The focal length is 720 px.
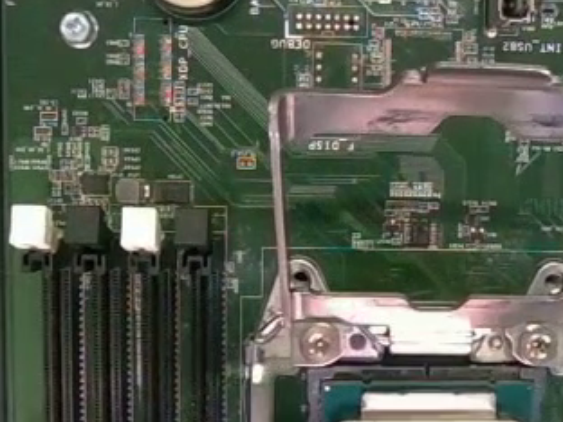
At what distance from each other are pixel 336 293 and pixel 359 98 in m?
0.06

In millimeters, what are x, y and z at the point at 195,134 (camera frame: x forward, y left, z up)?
(157, 18, 16)

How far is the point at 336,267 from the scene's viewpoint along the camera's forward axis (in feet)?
0.51

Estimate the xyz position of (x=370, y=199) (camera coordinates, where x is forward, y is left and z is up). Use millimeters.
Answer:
(154, -20, 3)

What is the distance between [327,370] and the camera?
0.15 metres

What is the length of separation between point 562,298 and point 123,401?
98 millimetres

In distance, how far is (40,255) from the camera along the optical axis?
148mm

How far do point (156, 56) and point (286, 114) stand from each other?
60mm

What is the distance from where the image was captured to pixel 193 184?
0.518ft

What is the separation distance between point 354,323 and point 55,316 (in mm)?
64

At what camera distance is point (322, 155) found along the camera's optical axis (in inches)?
6.09

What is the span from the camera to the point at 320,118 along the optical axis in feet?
0.35

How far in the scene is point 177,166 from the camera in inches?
6.21

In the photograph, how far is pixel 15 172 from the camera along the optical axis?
6.32 inches

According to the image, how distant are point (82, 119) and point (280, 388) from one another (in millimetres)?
72

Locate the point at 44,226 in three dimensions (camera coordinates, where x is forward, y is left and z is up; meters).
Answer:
(0.143, 0.044, -0.003)

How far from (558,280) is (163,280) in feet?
0.28

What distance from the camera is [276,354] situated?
0.16 meters
